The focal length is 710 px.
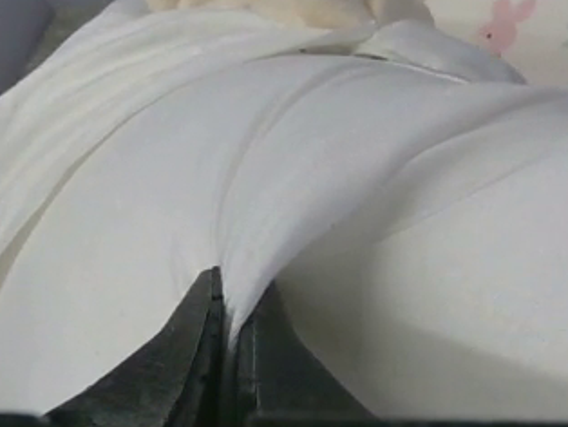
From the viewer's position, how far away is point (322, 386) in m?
0.087

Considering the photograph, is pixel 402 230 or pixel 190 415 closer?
pixel 190 415

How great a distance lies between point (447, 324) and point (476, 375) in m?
0.011

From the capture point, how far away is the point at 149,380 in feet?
0.288

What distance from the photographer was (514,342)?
0.144 metres

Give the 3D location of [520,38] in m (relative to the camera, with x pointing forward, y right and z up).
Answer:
(0.478, 0.158, 0.117)

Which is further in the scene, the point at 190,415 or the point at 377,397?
the point at 377,397

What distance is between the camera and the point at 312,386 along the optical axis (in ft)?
0.285

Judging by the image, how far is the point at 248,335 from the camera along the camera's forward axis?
4.17 inches

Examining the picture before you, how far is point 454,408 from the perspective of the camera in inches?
5.68

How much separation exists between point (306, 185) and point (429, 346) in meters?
0.043

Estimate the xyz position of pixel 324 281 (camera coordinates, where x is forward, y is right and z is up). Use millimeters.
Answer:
(156, 9, -15)

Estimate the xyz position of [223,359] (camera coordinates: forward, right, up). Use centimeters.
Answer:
(10.1, -0.9, -2.1)

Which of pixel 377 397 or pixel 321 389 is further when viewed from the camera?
pixel 377 397

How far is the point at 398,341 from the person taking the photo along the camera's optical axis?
15.1 centimetres

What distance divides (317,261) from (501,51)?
0.375 metres

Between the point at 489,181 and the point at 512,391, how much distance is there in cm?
4.5

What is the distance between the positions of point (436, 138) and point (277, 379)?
9.1cm

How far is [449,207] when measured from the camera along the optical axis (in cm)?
15.8

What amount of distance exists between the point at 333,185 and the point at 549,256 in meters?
0.047

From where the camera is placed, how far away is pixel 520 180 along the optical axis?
0.511ft
